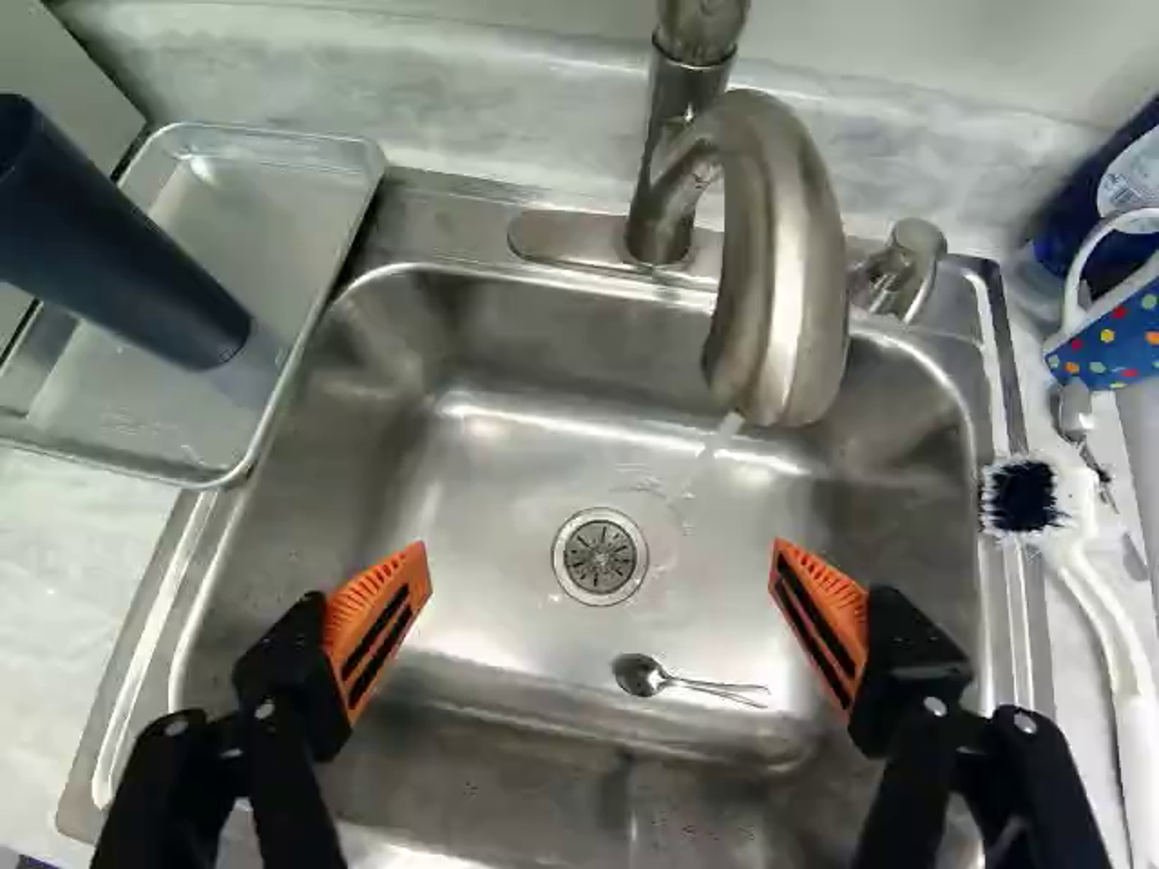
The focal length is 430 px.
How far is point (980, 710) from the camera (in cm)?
29.0
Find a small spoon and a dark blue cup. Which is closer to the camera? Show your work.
Small spoon: at (689, 681), depth ≈ 46.7 cm
Dark blue cup: at (114, 245), depth ≈ 24.1 cm
Comparison: 24.1 < 46.7
Closer: dark blue cup
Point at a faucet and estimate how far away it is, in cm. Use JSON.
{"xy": [783, 272], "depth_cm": 14.4}
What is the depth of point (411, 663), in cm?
46.0
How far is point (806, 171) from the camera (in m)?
0.149
